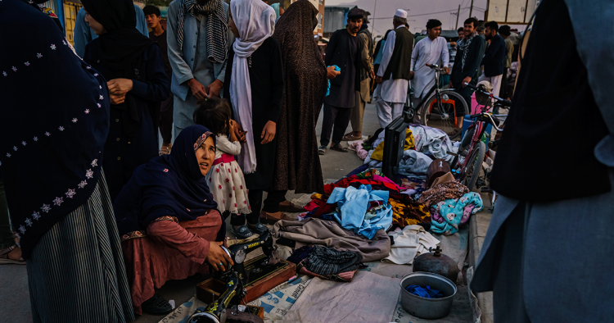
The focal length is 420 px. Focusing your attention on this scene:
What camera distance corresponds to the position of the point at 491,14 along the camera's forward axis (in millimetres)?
11156

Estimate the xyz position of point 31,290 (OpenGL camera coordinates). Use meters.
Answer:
(-1.21, -0.57, -1.84)

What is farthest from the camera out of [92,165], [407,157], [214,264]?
[407,157]

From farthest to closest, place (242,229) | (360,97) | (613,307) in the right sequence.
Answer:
1. (360,97)
2. (242,229)
3. (613,307)

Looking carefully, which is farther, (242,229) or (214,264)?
(242,229)

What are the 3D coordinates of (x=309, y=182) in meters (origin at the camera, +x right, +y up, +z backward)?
(0.02, -0.18, -3.55)

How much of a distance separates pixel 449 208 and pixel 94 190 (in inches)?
111

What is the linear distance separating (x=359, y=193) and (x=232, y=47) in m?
1.58

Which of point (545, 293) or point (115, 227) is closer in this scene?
point (545, 293)

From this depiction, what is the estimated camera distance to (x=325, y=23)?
33188 millimetres

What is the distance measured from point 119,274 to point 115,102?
3.11 feet

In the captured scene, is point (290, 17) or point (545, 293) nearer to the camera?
point (545, 293)

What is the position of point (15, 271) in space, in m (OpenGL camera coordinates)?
(-1.88, -0.71, -2.70)

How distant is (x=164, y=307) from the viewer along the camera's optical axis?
91.7 inches

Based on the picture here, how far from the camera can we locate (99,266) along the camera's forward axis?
73.4 inches

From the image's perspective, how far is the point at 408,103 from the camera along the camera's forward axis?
295 inches

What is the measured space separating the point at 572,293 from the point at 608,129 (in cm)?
42

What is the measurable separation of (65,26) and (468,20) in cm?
887

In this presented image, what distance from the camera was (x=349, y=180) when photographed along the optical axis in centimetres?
420

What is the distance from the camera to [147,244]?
7.45 feet

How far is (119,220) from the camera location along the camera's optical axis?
7.44 feet

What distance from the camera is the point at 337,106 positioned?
5992mm

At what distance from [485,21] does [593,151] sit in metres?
11.3
